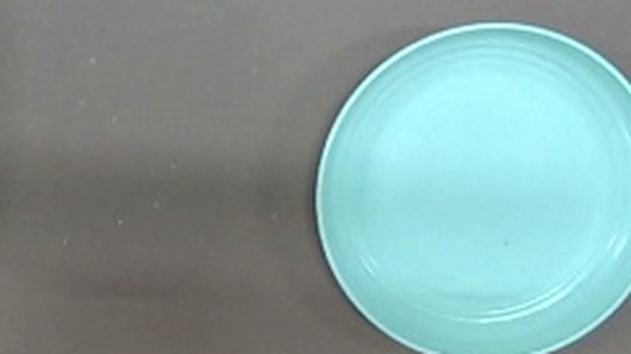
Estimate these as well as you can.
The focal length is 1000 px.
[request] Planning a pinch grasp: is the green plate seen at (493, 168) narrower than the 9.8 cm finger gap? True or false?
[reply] false
